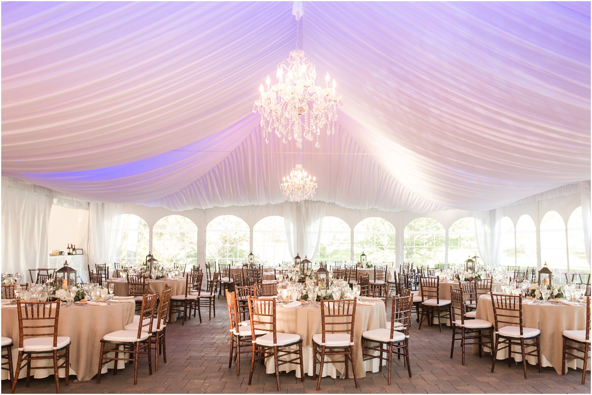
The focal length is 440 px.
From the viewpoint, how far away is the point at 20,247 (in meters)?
10.3

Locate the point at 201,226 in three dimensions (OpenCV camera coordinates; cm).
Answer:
(-352, 106, 1634)

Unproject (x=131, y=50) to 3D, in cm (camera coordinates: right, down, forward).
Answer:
(-145, -130, 389)

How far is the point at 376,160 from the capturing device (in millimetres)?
12266

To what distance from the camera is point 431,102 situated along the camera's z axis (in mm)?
5109

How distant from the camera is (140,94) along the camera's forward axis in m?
4.72

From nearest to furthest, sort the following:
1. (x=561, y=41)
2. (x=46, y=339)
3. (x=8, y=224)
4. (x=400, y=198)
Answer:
(x=561, y=41) → (x=46, y=339) → (x=8, y=224) → (x=400, y=198)

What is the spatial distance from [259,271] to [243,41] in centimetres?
908

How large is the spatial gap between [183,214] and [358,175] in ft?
22.4

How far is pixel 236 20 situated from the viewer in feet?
13.9

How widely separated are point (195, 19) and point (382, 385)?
4.35 metres

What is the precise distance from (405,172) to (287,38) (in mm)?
6575

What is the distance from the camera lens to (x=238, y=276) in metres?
9.45

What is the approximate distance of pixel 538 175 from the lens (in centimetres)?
773

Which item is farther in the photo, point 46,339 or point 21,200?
point 21,200

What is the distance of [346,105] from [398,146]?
1.52m

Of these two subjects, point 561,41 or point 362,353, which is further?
point 362,353

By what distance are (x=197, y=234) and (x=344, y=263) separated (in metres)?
5.61

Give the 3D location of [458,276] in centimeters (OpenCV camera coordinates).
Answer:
(350, 170, 949)

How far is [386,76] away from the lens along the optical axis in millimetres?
4973

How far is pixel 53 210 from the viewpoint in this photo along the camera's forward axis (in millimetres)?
15305

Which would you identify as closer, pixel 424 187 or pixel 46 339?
pixel 46 339

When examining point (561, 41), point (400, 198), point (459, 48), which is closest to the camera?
point (561, 41)
